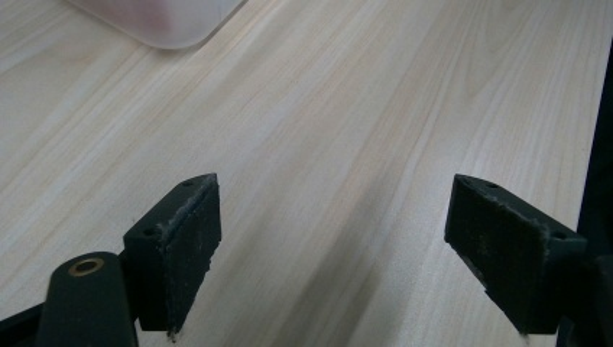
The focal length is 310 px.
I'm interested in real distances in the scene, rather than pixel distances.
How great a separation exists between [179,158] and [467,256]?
116 mm

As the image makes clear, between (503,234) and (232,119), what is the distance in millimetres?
117

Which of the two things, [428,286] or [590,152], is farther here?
[590,152]

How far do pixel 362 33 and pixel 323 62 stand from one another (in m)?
0.03

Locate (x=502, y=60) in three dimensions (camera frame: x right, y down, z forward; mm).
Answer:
(115, -67, 183)

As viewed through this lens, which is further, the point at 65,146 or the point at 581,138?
the point at 581,138

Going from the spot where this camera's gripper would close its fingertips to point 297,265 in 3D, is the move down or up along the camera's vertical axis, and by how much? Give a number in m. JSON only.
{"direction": "down", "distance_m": 0.029}

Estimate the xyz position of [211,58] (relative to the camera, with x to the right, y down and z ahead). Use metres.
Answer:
(-0.048, -0.058, 0.158)

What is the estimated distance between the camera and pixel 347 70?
0.544ft

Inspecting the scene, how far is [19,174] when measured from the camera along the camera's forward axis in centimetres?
12.6

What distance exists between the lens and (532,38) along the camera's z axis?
19.3cm

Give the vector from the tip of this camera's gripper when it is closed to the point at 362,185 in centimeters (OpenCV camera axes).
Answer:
(1.6, -0.2, 2.9)

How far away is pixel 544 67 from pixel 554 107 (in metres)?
0.03

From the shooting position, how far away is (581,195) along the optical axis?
15.4cm

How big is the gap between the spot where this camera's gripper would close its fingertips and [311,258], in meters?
0.03

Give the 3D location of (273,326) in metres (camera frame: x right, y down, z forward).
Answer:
(-0.012, 0.057, 0.117)

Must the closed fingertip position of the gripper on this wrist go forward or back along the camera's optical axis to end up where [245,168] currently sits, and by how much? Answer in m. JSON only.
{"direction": "forward", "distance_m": 0.025}

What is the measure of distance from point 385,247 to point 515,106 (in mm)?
113

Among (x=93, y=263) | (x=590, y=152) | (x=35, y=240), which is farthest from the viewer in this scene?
(x=590, y=152)

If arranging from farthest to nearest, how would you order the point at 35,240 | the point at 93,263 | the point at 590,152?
the point at 590,152, the point at 35,240, the point at 93,263

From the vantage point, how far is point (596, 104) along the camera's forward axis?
178 millimetres

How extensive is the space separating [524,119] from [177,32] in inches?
7.34

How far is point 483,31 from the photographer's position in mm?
190

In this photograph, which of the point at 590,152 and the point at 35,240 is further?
the point at 590,152

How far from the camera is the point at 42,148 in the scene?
0.13 m

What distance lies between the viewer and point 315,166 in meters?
0.14

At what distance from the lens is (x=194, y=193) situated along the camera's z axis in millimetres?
83
